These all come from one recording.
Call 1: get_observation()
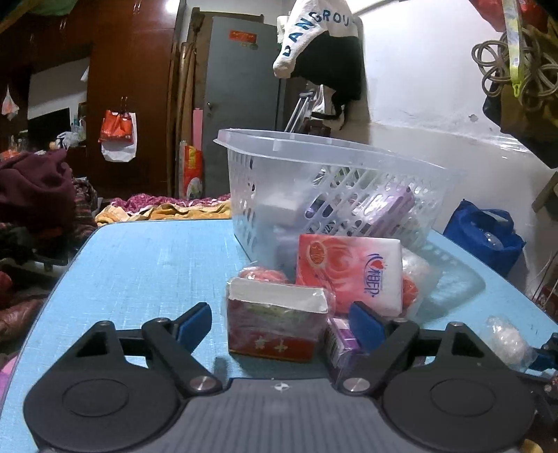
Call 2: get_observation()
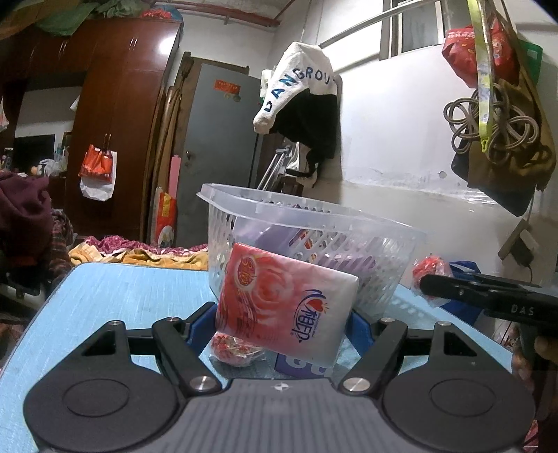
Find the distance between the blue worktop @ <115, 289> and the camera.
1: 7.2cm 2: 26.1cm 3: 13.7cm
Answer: 2
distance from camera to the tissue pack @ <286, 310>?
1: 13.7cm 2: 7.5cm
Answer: 1
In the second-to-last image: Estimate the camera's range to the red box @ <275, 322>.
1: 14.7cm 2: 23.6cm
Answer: 1
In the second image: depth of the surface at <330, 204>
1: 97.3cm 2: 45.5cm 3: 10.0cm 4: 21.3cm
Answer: 2
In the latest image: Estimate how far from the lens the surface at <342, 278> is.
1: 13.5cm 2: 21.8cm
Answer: 1
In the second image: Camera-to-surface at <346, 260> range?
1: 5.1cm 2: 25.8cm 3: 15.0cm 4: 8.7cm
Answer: 2
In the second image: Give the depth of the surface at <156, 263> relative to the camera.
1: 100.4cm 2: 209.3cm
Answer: 1
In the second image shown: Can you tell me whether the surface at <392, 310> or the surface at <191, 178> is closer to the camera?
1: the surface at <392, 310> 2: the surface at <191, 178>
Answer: 1
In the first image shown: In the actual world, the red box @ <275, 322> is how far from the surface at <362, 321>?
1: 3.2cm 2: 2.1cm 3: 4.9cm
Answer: 3
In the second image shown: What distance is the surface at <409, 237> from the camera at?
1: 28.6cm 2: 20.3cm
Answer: 1
